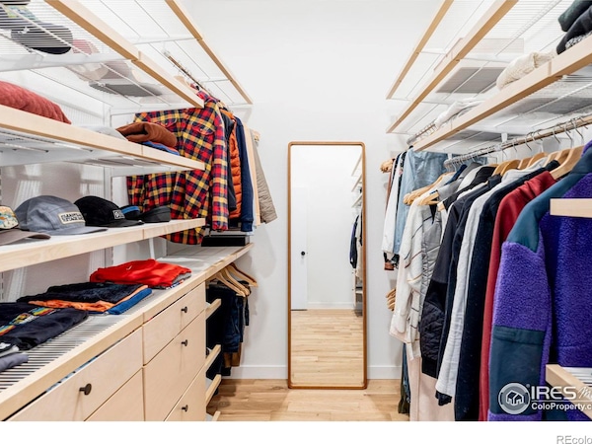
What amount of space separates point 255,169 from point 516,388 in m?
1.70

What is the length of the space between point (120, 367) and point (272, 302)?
1.79 meters

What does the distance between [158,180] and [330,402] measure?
5.62ft

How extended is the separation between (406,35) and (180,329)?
241 centimetres

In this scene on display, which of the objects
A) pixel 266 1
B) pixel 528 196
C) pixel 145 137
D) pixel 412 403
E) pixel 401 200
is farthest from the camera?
pixel 266 1

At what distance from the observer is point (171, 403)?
1268 mm

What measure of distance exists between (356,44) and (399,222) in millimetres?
1378

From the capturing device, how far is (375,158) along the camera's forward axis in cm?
263

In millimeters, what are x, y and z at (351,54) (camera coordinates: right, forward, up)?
(396, 2603, 1184)

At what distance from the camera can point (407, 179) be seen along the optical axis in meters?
2.06

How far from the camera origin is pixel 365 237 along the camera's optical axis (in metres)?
2.63

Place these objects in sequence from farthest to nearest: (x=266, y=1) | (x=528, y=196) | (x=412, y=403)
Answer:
(x=266, y=1) → (x=412, y=403) → (x=528, y=196)

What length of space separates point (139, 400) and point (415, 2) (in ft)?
9.27

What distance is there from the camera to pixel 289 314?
104 inches

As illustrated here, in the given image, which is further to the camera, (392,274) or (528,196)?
(392,274)

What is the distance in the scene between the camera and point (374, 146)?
262 centimetres

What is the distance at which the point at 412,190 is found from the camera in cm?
204

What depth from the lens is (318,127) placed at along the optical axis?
2624 millimetres

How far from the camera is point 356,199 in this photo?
263 centimetres

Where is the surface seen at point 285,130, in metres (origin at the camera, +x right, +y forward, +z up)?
(-0.07, 2.63, 0.65)

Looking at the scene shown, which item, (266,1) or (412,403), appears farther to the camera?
(266,1)

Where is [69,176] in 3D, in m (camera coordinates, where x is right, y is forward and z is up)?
(-0.87, 1.44, 0.18)

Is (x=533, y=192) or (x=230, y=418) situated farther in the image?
(x=230, y=418)
